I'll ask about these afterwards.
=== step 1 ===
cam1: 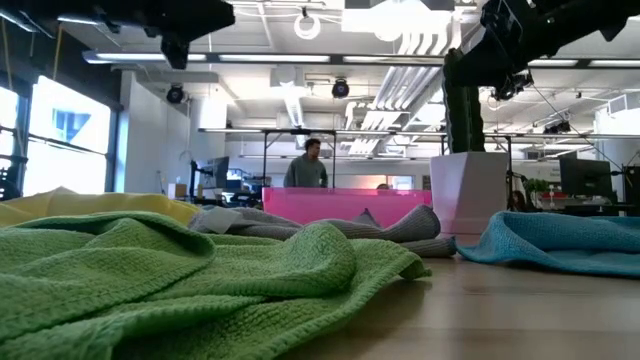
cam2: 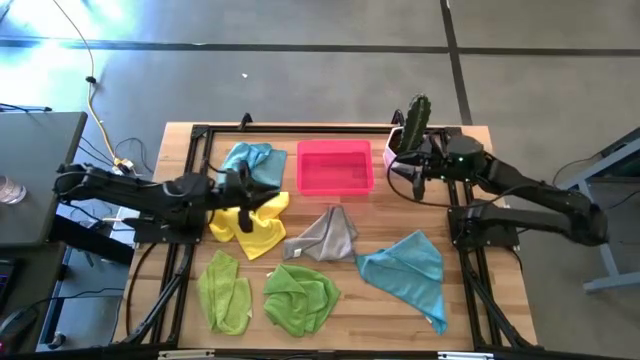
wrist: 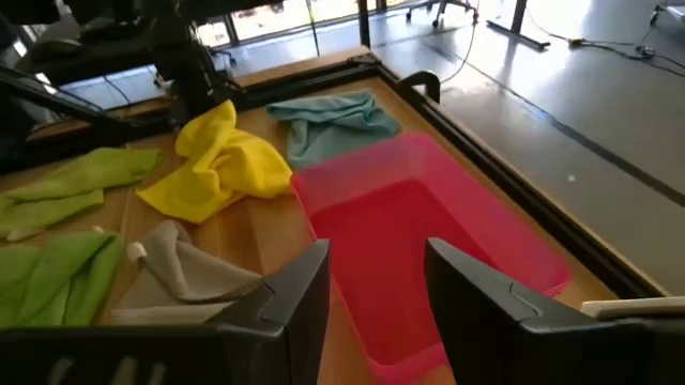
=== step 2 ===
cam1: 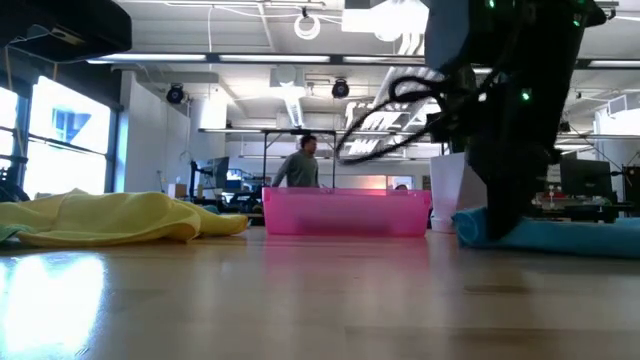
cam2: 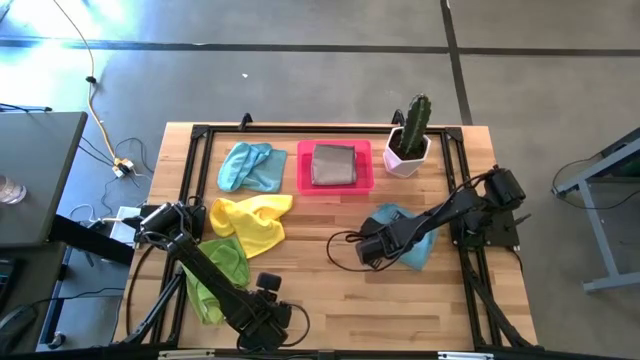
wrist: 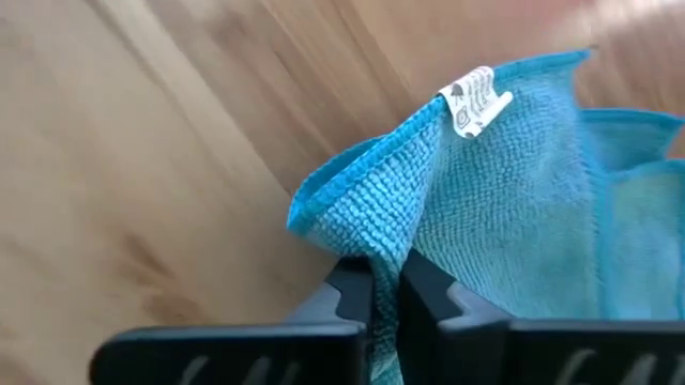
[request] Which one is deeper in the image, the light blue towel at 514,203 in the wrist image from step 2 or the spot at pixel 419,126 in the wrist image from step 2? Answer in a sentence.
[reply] Measured from the camera, the farther of the spot at pixel 419,126 in the wrist image from step 2 and the light blue towel at 514,203 in the wrist image from step 2 is the light blue towel at 514,203 in the wrist image from step 2.
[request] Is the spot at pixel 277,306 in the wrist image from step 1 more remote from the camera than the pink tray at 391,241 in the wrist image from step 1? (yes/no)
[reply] No
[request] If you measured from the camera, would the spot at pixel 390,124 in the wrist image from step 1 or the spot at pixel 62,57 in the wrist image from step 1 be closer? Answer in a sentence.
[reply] Comparing the spot at pixel 390,124 in the wrist image from step 1 with the spot at pixel 62,57 in the wrist image from step 1, the nearer to the camera is the spot at pixel 390,124 in the wrist image from step 1.
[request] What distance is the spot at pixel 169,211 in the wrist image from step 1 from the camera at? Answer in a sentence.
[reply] Looking through the camera, the spot at pixel 169,211 in the wrist image from step 1 is about 48.7 cm away.
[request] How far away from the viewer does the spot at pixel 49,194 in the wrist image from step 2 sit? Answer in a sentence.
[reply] Looking through the camera, the spot at pixel 49,194 in the wrist image from step 2 is about 10.2 cm away.
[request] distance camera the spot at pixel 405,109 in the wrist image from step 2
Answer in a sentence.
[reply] From where the picture was taken, the spot at pixel 405,109 in the wrist image from step 2 is about 12.2 cm away.
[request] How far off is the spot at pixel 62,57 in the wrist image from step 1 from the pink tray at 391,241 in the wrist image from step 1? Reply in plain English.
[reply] Straight-line distance, the pink tray at 391,241 in the wrist image from step 1 to the spot at pixel 62,57 in the wrist image from step 1: 102.7 cm.
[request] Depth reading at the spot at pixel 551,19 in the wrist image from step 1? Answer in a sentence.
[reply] The photo places the spot at pixel 551,19 in the wrist image from step 1 at a depth of 331.5 cm.
